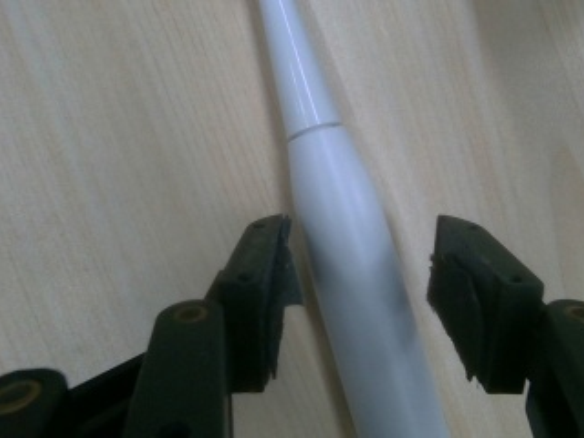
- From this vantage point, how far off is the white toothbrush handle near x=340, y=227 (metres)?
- Somewhere near 0.106 m.
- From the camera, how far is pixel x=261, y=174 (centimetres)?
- It's 12.5 cm away.
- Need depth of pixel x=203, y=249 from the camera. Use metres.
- 0.125 m, roughly.
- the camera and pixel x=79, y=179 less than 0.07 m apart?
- no
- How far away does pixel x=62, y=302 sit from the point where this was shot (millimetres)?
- Depth: 124 mm.
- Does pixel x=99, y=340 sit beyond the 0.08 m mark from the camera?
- yes
